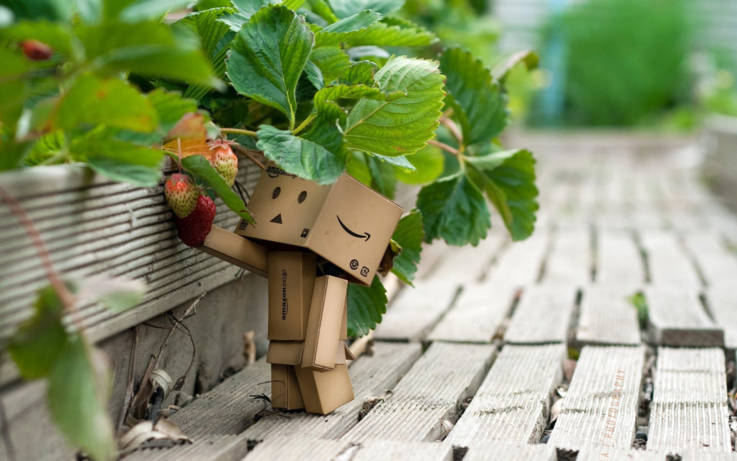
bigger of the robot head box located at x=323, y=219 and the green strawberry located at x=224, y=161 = robot head box
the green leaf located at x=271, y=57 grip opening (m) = 0.052
